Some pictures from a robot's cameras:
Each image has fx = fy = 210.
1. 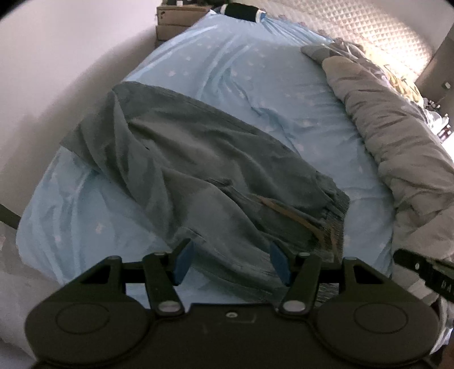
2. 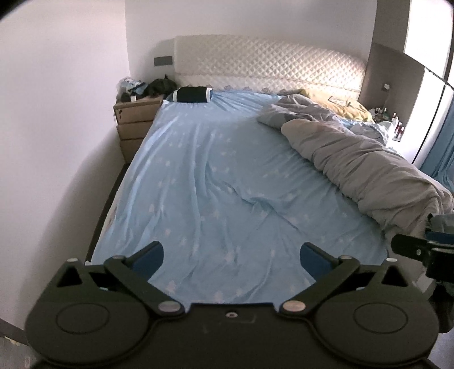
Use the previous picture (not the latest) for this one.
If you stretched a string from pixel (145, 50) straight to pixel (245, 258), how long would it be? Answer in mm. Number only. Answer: 1581
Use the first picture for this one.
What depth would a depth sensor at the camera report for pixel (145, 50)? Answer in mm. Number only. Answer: 1193
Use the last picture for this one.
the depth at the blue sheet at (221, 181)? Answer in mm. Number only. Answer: 799
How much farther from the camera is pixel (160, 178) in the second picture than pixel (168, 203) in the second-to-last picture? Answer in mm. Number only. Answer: 414
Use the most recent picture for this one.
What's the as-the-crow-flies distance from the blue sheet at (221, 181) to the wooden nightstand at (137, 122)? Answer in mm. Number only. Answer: 1069
